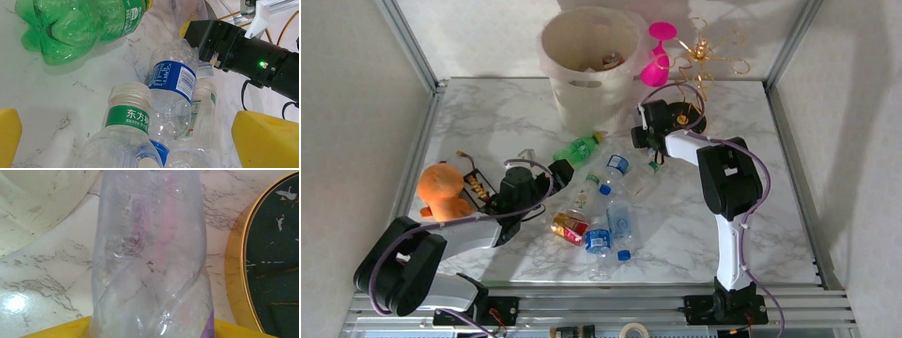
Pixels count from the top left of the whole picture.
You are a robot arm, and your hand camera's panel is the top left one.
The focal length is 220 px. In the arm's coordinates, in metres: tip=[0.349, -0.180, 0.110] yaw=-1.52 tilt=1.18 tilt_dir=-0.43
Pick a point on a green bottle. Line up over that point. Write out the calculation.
Green bottle: at (81, 19)
Spot straight below the gripper: (25, 133)
Error right in the picture ≈ -0.003 m
Error up in the picture ≈ 0.070 m
Picture right, in the arm's axes = (cos(yaw), sin(yaw)) = (cos(-1.52), sin(-1.52)) = (0.051, -0.999)
Picture up, in the arm's axes = (-sin(yaw), cos(yaw)) = (0.999, 0.051)
Move = error right × picture right + error up × picture up = -0.003 × (0.051, -0.999) + 0.070 × (0.999, 0.051) = (0.070, 0.007) m
New position = tip + move = (0.349, -0.180) + (0.070, 0.007) = (0.419, -0.173) m
Length of the move = √(0.070² + 0.007²) = 0.070 m
Lined up before moving (within 0.02 m)? 0.070 ≥ 0.02, so no
